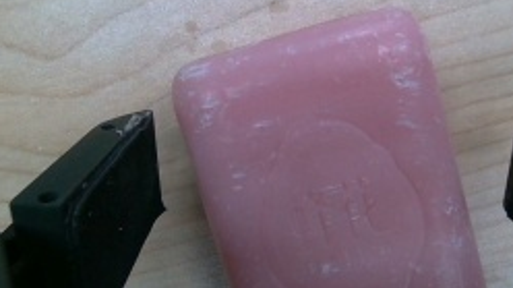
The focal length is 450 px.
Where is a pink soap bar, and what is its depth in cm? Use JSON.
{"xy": [336, 202], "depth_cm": 8.7}
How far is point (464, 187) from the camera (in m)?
0.117
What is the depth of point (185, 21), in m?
0.114
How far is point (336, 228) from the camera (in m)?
0.088
